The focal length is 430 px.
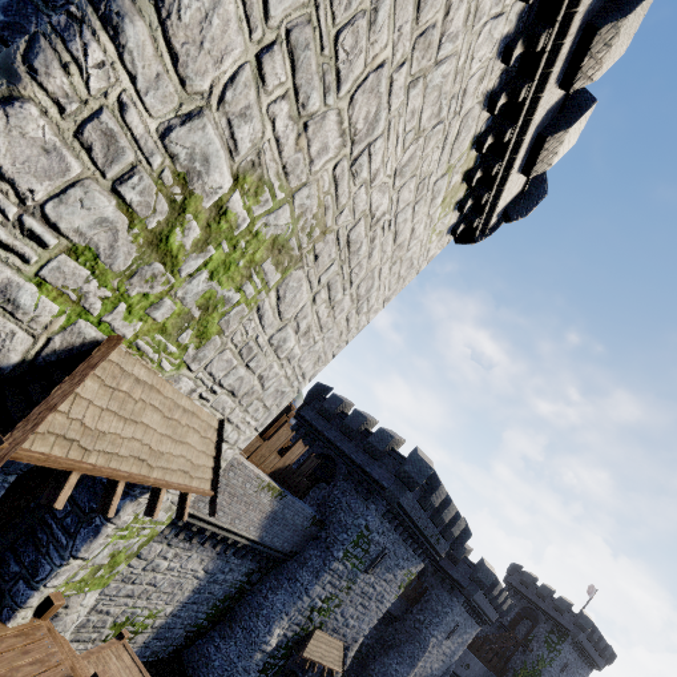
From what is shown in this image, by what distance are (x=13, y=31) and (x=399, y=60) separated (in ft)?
15.1

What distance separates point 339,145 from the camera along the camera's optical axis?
6.06 meters

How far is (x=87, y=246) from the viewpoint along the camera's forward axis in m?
3.98

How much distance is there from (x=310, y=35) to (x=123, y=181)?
8.09 feet

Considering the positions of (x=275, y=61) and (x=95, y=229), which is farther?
(x=275, y=61)

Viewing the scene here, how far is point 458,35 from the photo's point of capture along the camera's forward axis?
6.61 meters

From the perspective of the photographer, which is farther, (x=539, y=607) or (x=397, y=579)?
(x=539, y=607)

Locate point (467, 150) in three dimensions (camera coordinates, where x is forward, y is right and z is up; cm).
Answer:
(972, 278, 409)

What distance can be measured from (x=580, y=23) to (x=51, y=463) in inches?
447

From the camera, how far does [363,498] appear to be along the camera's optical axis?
25.0m

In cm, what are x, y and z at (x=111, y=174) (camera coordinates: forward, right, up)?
(374, -205, 145)

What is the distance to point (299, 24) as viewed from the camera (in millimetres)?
4334

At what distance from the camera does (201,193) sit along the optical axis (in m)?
4.67

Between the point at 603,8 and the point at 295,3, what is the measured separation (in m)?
8.00

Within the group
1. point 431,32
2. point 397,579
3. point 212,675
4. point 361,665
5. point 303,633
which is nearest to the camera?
point 431,32

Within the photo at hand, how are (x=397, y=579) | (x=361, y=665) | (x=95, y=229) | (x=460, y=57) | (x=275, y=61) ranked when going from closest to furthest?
(x=95, y=229), (x=275, y=61), (x=460, y=57), (x=397, y=579), (x=361, y=665)

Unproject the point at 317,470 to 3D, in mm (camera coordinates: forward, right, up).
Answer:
(29304, -1587, -9253)

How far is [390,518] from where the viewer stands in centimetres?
2542

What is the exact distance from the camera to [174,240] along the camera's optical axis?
4.78m

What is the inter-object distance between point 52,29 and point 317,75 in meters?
2.78

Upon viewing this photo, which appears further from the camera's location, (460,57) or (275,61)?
(460,57)

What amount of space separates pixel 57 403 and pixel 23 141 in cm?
245

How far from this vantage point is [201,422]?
7.88 metres
